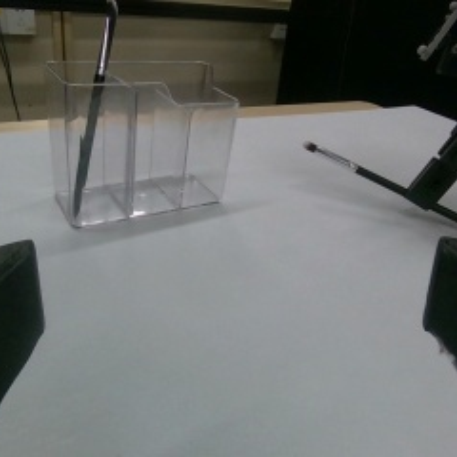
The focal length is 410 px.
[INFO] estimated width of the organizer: 0.13m
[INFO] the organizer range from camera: 0.28m
